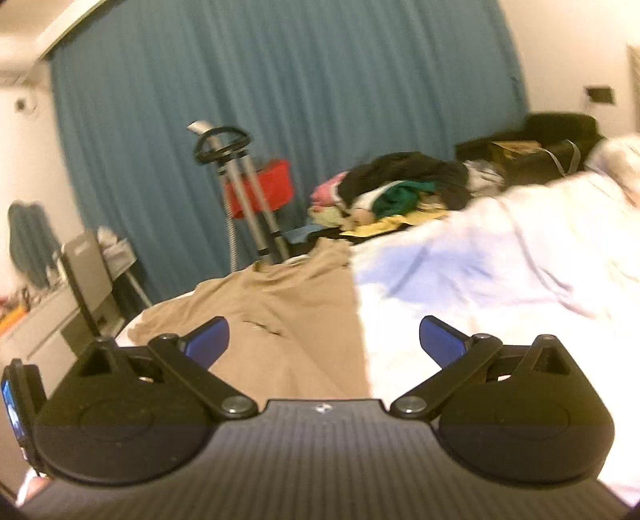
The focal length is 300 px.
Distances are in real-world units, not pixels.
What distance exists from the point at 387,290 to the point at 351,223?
2.714 ft

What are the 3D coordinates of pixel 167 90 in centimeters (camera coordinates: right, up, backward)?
(-90.5, 90.9, -135.9)

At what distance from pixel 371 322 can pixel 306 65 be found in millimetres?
1441

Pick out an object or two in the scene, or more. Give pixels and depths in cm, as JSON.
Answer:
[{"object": "bedspread", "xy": [499, 280], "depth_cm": 41.5}, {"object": "shirt", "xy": [287, 319], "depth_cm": 46.2}]

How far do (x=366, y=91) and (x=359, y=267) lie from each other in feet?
4.07

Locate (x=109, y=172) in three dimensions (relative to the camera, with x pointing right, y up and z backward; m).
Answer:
(-1.391, 0.491, -1.498)

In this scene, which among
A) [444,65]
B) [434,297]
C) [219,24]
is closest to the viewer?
[434,297]

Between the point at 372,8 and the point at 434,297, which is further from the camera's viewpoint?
the point at 372,8

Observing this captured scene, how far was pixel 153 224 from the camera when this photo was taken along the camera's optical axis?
1631mm

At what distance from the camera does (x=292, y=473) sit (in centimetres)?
3.4

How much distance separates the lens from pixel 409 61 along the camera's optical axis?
4.470 ft

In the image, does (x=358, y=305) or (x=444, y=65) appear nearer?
(x=358, y=305)

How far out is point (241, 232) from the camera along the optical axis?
1461 mm

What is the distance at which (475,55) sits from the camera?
1334 mm

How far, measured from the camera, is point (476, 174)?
1.27 m

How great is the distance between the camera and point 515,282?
398mm

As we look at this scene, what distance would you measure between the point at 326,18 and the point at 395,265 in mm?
1481

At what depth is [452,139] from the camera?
1.52 m
